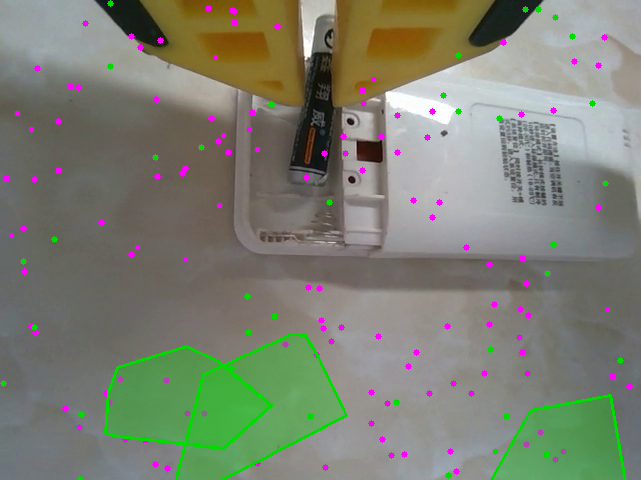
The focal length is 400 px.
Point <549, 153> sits 0.115 metres from the camera.
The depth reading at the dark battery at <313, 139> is 0.099 metres.
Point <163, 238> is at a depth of 0.100 metres.
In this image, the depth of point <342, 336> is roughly 0.109 metres.
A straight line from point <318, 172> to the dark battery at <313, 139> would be 0.008 metres long.
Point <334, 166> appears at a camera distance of 0.107 metres.
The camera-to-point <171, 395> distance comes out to 0.096 metres.
